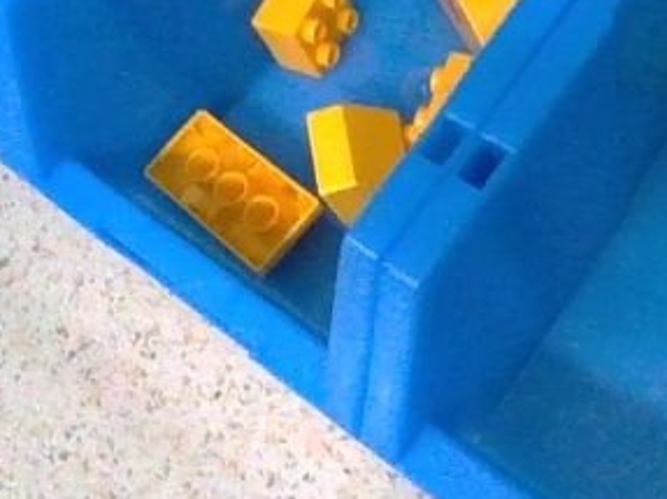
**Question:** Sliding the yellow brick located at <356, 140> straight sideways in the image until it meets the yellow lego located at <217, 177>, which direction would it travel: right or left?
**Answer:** left

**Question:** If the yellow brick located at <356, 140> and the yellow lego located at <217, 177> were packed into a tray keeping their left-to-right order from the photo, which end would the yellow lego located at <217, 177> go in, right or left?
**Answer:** left

